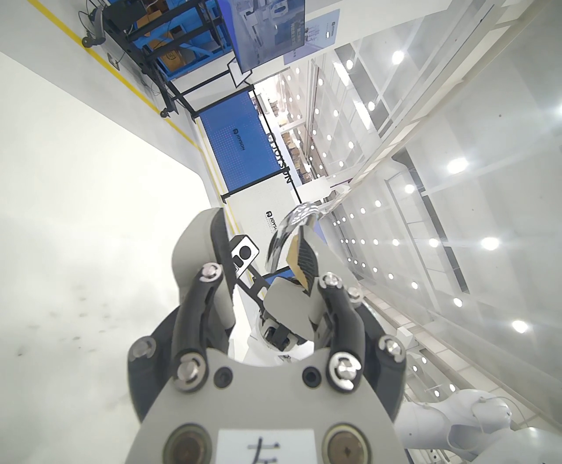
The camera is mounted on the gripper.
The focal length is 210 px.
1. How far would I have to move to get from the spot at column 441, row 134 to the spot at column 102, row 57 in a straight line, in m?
6.789 m
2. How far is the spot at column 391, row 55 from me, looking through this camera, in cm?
481.7 cm
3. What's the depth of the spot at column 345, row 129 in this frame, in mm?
6742 mm
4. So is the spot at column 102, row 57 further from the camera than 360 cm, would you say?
no
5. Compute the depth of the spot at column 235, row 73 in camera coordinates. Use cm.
248.0 cm
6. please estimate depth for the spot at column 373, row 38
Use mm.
5004 mm
